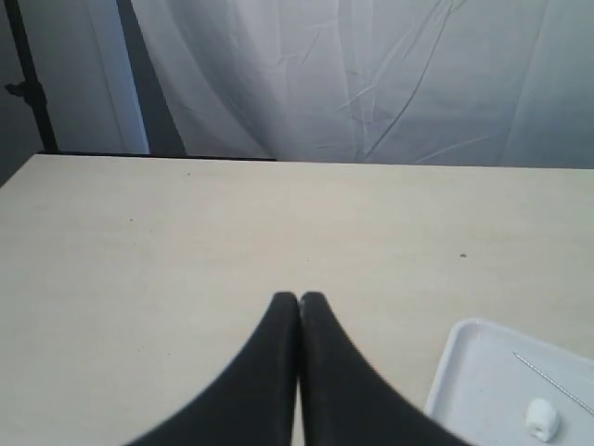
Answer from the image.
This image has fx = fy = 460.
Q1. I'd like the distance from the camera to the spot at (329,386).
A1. About 7.4 cm

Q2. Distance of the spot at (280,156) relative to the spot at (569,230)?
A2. About 51.4 cm

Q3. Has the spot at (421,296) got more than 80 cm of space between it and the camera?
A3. Nope

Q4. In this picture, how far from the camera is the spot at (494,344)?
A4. About 43.4 cm

